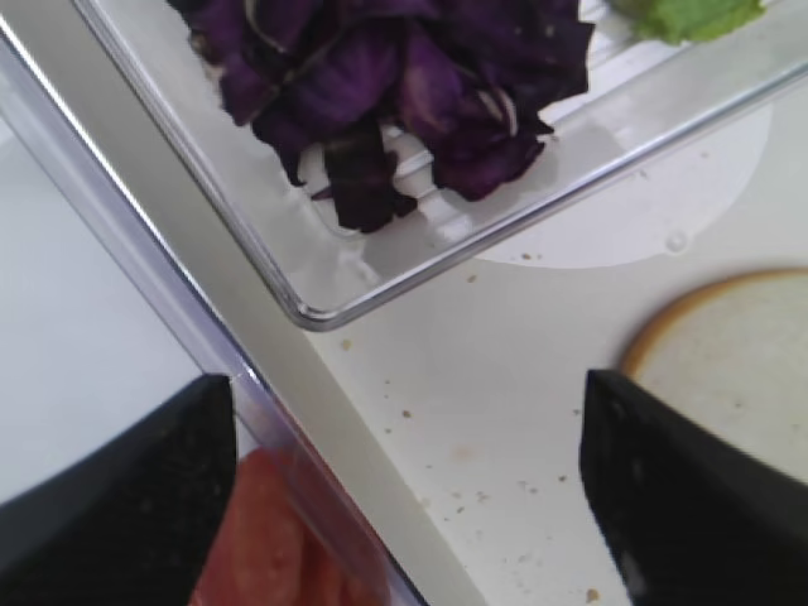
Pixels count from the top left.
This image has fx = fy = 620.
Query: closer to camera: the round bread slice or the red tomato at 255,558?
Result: The red tomato.
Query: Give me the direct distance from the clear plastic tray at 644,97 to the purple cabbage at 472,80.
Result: 5.4 cm.
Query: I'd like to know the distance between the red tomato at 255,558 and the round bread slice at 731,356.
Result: 14.8 cm.
